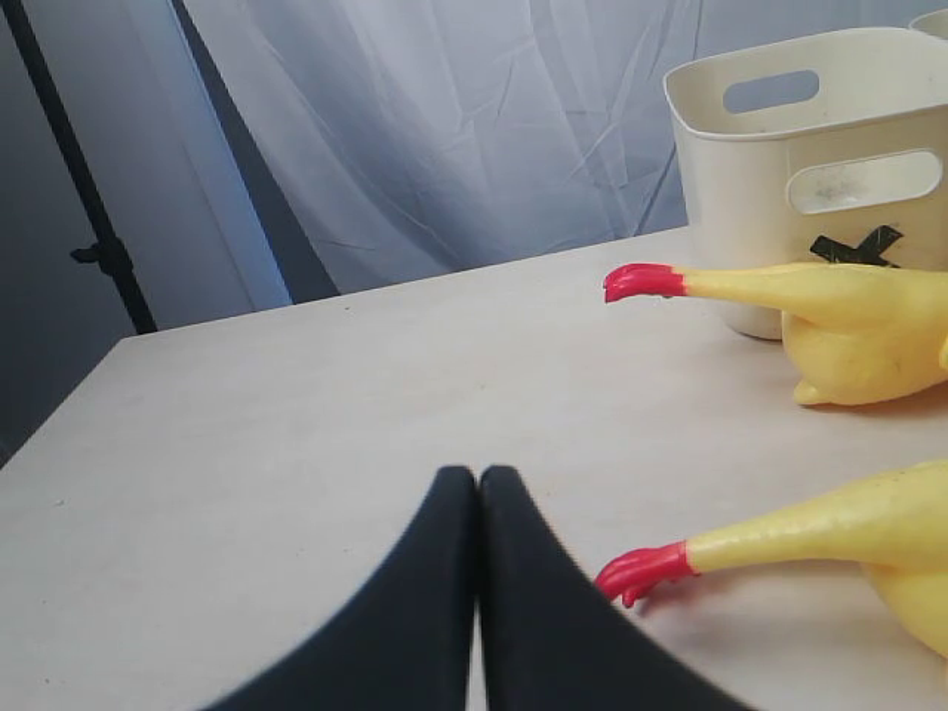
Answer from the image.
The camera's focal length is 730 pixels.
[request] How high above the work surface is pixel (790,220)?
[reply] Its height is 9.2 centimeters.
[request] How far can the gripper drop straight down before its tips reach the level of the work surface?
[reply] The drop is 19.9 centimeters.
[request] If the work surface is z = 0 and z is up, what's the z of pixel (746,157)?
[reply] Its height is 13.4 centimeters.
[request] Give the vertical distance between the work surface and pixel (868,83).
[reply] Its height is 10.8 centimeters.
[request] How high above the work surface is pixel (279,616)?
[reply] It's 0.0 centimeters up.
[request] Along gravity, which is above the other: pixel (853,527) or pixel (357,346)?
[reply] Pixel (853,527) is higher.
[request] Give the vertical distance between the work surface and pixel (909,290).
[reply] It's 7.4 centimeters up.
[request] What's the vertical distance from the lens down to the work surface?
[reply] It's 28.2 centimeters up.
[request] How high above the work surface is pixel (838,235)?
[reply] Its height is 7.8 centimeters.
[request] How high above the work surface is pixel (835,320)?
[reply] Its height is 6.5 centimeters.
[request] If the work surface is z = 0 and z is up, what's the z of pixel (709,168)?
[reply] Its height is 12.4 centimeters.
